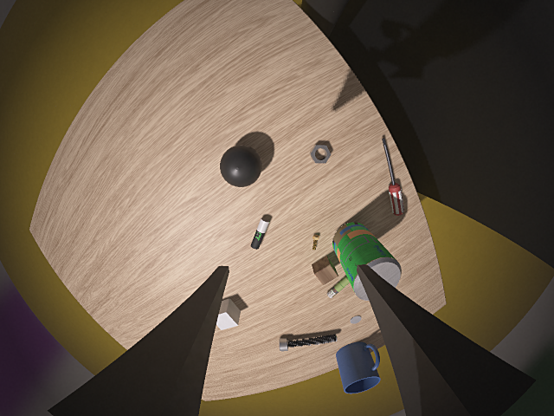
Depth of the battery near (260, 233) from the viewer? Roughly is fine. 325 millimetres
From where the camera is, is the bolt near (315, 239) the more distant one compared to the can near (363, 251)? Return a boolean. true
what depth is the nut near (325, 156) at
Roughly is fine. 294 millimetres
